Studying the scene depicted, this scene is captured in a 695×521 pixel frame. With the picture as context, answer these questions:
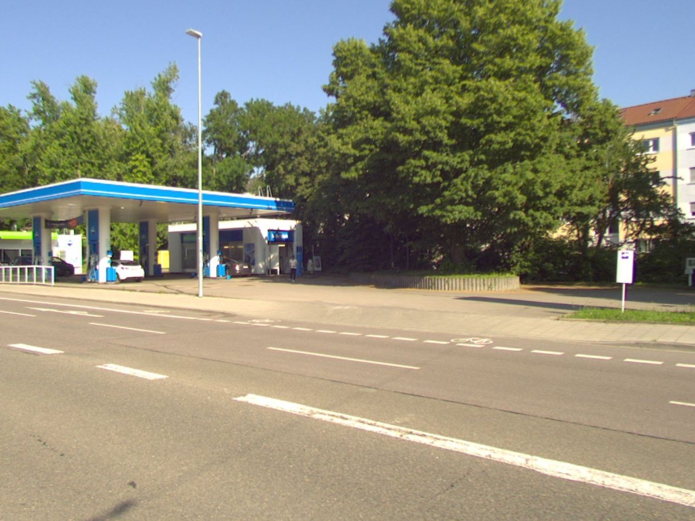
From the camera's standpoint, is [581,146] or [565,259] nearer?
[581,146]

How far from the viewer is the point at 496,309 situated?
17689 millimetres

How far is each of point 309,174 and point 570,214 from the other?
88.9 feet

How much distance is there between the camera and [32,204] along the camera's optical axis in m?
30.9

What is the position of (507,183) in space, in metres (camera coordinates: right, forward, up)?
(6.84, 25.68, 3.24)

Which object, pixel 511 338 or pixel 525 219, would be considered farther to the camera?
pixel 525 219

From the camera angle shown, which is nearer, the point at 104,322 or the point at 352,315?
the point at 104,322

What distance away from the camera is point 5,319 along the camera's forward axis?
46.7 ft

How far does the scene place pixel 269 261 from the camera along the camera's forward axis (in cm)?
4463

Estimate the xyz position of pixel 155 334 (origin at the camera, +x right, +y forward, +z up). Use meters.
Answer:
(-4.14, 11.89, -1.55)

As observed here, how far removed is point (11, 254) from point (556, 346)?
51.4 m

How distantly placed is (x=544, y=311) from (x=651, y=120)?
41.9 metres

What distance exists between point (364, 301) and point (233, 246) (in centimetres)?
2781

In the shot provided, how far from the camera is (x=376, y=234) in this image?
35.7 m

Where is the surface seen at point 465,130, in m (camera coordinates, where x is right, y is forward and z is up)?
(5.33, 27.06, 5.82)

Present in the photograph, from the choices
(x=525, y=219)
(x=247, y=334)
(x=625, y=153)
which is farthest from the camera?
(x=625, y=153)

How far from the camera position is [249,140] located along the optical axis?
56463 millimetres

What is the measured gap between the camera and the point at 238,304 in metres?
19.7

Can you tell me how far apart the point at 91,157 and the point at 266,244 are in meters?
28.0

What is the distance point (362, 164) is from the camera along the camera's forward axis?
27398 millimetres

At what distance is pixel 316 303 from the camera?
791 inches

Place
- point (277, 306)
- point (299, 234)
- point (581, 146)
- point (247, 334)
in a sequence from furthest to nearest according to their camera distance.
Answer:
point (299, 234), point (581, 146), point (277, 306), point (247, 334)

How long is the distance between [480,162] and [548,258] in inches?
582
